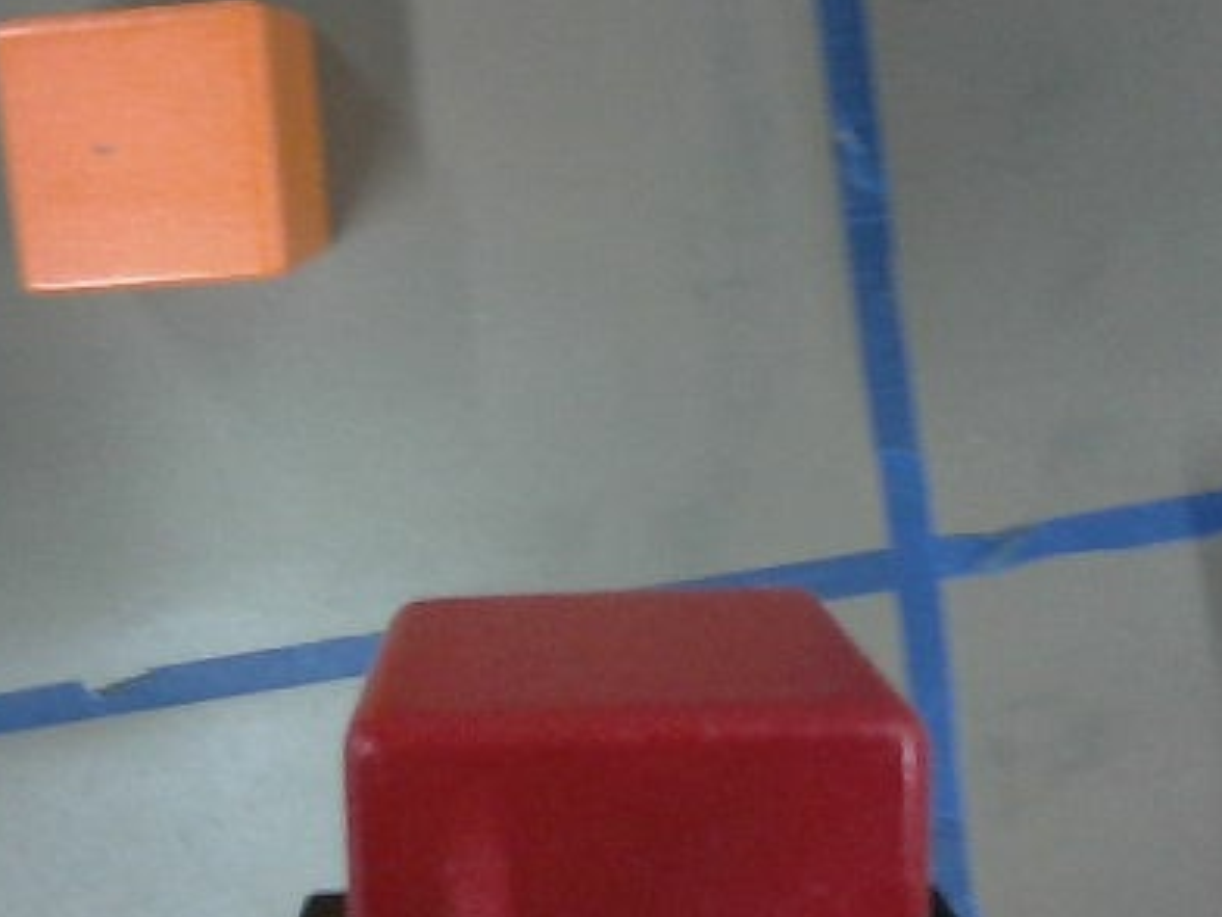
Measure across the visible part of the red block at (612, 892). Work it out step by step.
True size ≈ 5.1 cm
Opposite edges: (350, 892), (927, 892)
Size in the image = 927 - 350 = 577 px
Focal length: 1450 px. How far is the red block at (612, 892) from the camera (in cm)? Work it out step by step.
Distance = focal length × true size / size in the image = 1450 × 5.1 / 577 = 12.8 cm
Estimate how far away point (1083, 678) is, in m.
0.325
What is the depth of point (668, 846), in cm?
12.8
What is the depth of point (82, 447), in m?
0.324
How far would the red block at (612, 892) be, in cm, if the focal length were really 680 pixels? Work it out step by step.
Distance = focal length × true size / size in the image = 680 × 5.1 / 577 = 6.0 cm
